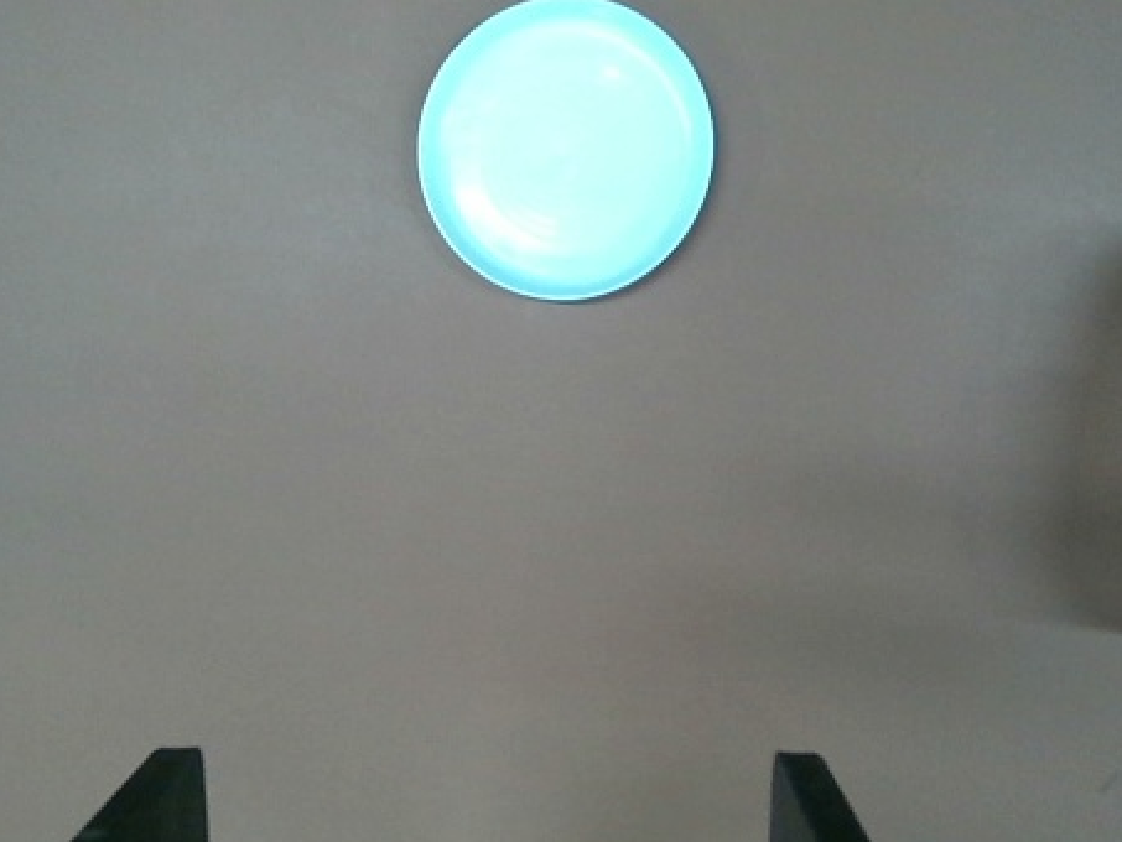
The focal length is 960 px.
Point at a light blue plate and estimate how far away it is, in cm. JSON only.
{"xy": [565, 125], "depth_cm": 60.4}
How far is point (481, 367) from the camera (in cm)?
63.6
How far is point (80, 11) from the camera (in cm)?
63.1
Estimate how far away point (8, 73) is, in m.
0.64
